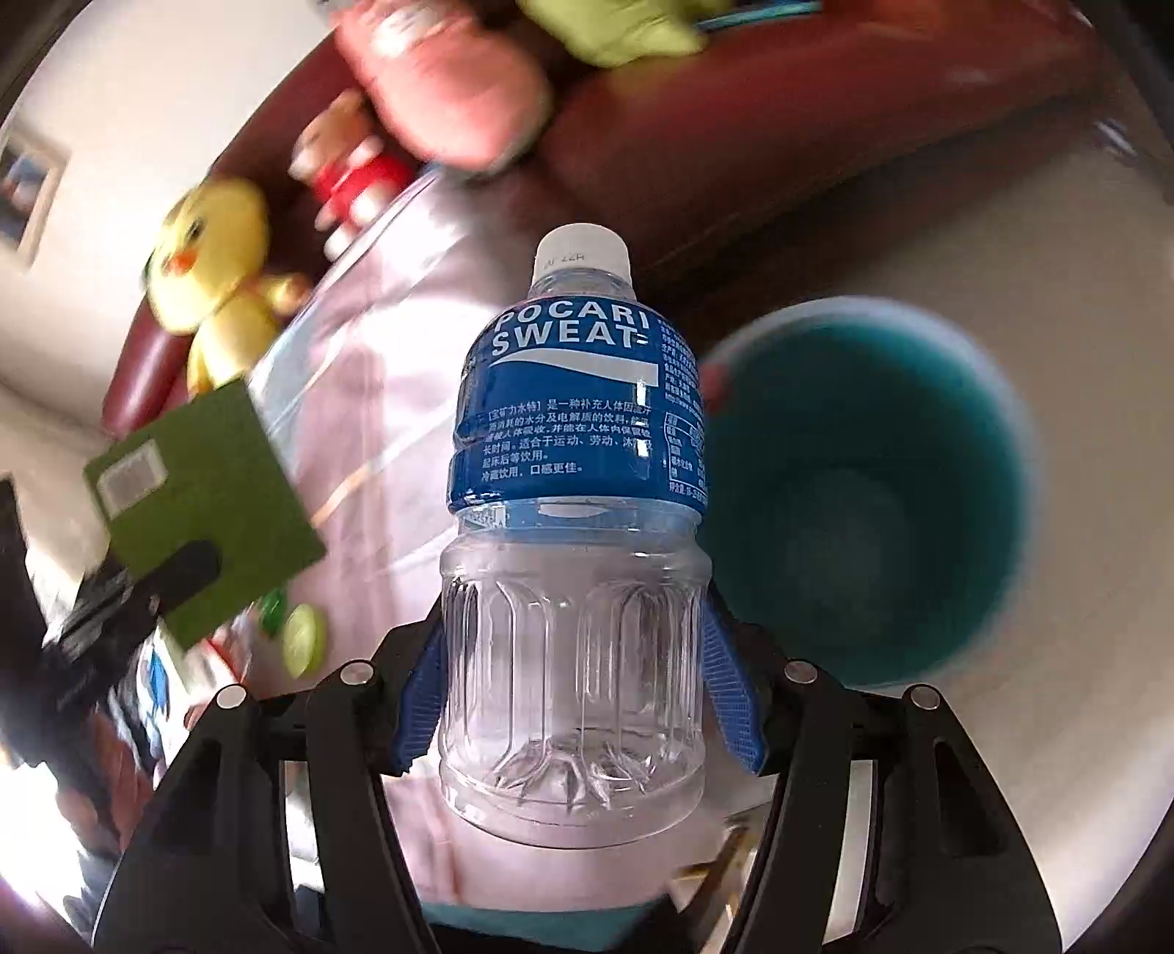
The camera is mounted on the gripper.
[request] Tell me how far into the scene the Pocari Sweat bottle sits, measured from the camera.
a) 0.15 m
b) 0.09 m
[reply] b
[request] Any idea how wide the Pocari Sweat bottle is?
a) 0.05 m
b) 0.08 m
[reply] a
